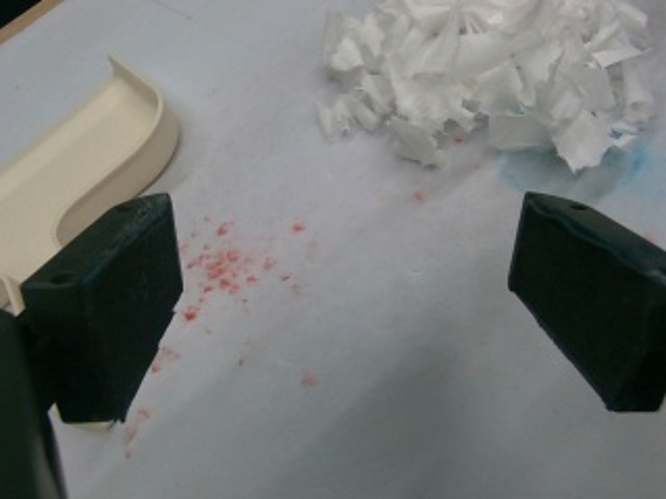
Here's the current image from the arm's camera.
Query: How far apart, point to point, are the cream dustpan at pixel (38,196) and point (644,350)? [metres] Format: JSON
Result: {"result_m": 0.25}
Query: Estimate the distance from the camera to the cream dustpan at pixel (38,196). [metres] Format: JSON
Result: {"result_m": 0.22}
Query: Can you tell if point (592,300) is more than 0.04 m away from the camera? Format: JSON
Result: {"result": true}
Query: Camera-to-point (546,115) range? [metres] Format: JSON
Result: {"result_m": 0.16}
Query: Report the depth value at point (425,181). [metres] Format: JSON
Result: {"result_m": 0.17}
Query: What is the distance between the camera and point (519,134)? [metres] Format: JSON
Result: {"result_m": 0.16}
